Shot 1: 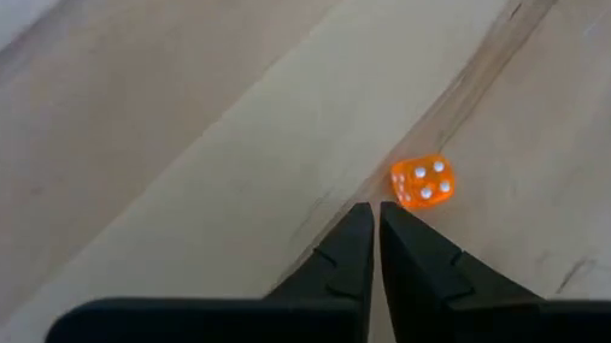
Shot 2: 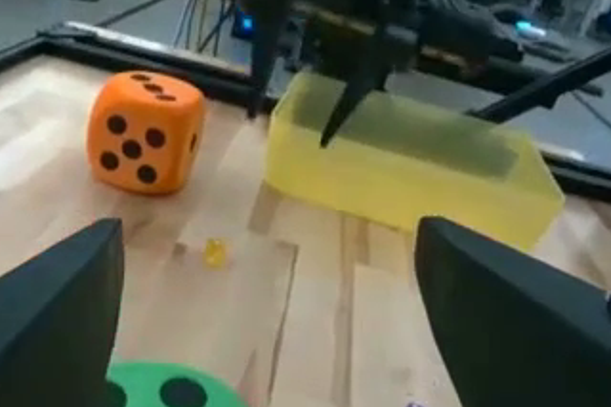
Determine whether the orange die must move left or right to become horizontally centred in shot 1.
left
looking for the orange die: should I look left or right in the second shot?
left
